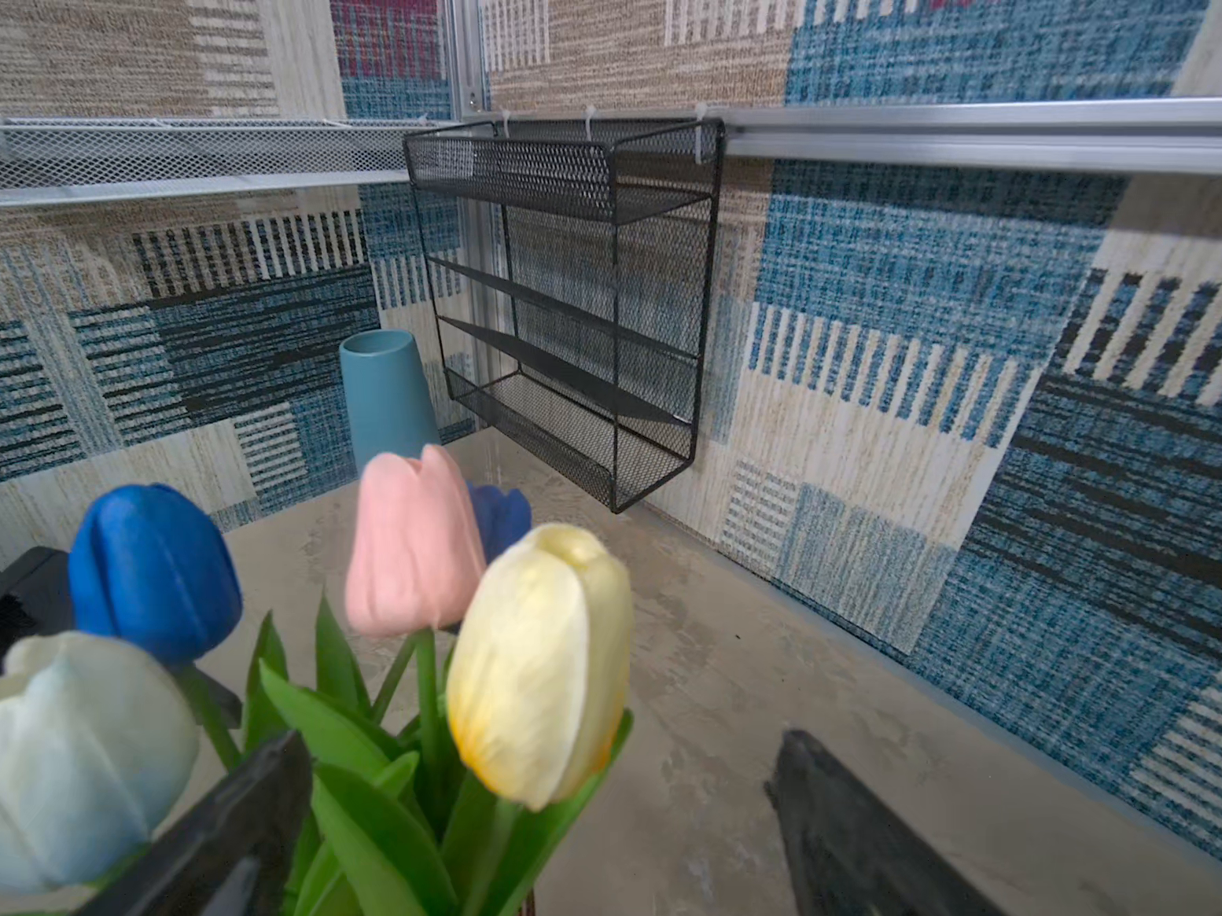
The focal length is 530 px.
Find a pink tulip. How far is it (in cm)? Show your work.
Position in the image: (415, 543)
Endpoints: (392, 454), (422, 627)
Apparent size = sqrt((422 - 392)**2 + (627 - 454)**2) = 176 px
Physical size ~ 3.9 cm
Depth = focal length * physical size / apparent size = 530 * 3.9 / 176 = 11.7 cm
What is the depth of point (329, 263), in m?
0.668
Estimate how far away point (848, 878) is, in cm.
7.4
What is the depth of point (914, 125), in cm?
32.1
